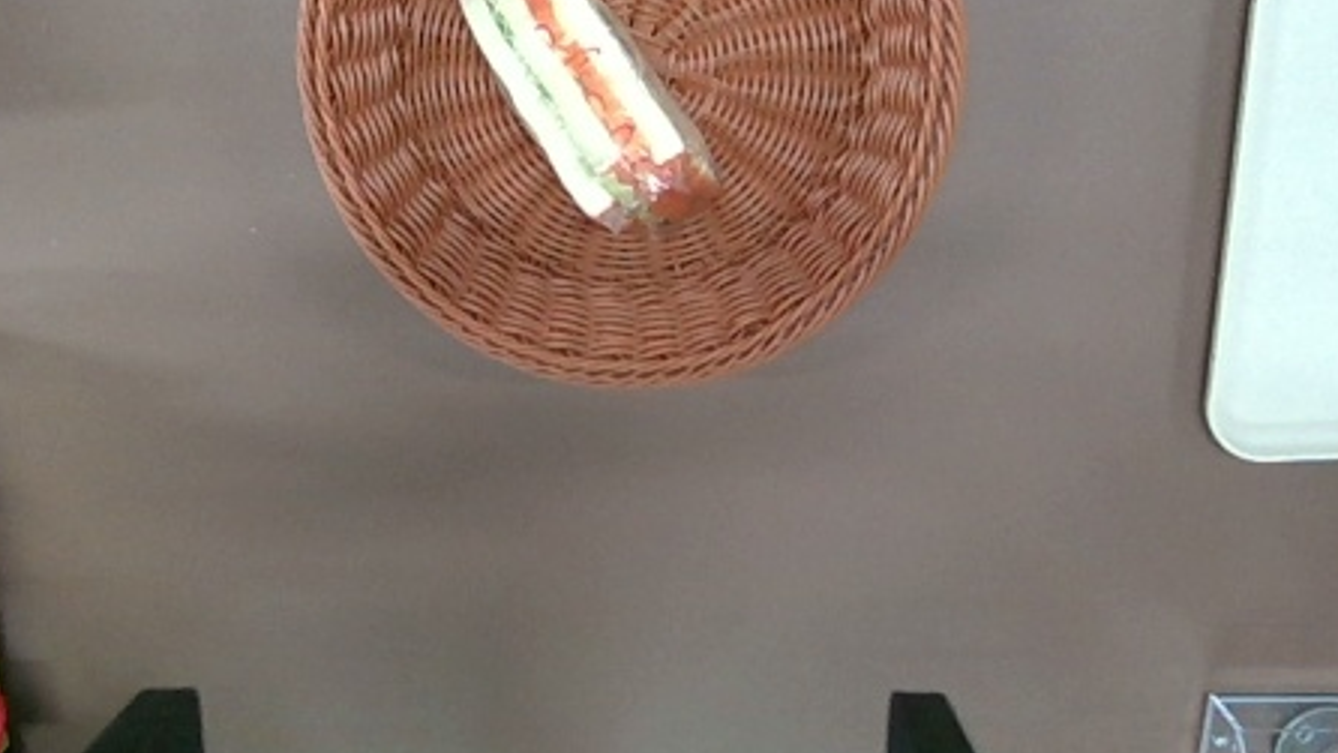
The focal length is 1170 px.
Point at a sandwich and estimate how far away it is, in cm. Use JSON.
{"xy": [589, 85], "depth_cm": 46.7}
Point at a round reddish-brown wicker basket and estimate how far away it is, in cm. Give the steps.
Position in the image: (814, 202)
Edge pixels: (298, 46), (964, 46)
Size in the image = 964 − 298 = 666 px
Real size ≈ 29.1 cm
Depth = focal length × real size / size in the image = 1170 × 29.1 / 666 = 51.1 cm
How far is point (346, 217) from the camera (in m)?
0.534
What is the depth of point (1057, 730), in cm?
67.3
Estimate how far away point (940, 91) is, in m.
0.507
